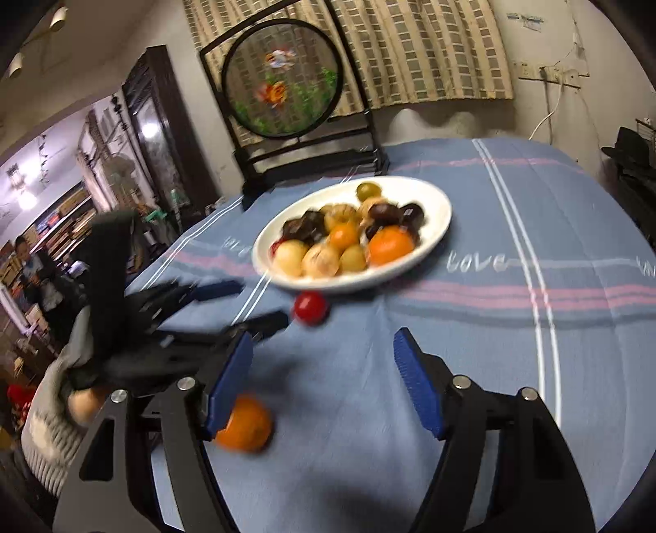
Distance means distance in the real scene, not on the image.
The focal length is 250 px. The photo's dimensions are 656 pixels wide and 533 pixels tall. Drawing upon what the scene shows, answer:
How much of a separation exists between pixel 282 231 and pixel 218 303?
0.416ft

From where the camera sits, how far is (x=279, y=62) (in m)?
0.398

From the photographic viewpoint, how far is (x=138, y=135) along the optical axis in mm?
1354

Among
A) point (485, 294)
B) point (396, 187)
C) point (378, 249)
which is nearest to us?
point (485, 294)

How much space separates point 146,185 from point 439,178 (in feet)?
7.282

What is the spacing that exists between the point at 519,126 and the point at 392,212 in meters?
1.013

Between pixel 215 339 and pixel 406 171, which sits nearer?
pixel 215 339

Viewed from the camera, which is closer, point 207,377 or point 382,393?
point 207,377

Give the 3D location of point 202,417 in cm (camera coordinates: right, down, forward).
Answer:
(-3.8, 4.7, 6.1)

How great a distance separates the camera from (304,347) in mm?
217

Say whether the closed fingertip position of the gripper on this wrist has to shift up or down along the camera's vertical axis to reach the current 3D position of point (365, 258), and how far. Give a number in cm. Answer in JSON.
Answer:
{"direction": "up", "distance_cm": 4.6}

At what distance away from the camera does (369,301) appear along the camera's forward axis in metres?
0.233

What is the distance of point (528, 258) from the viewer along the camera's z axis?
0.188 m

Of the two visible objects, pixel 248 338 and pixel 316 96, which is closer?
pixel 248 338

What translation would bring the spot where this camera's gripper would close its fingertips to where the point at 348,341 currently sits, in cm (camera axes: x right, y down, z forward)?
(1.8, 2.6, 7.7)

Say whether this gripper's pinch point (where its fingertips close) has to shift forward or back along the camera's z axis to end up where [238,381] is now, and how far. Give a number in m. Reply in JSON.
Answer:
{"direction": "back", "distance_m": 0.040}

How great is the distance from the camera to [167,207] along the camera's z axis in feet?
5.471

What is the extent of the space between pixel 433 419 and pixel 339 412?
4.24 inches

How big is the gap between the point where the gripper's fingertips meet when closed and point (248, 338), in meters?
0.042

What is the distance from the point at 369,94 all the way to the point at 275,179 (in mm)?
591

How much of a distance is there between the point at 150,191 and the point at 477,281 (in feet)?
7.459

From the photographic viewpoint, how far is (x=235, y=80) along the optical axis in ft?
1.452

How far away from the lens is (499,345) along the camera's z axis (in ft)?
0.483

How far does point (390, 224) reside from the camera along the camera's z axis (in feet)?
0.882

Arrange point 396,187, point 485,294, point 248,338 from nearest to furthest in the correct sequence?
1. point 248,338
2. point 485,294
3. point 396,187

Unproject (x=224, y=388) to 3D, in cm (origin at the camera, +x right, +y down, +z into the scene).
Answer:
(-3.5, 4.2, 7.6)

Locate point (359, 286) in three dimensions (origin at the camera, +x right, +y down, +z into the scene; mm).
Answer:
(31, 17, 225)
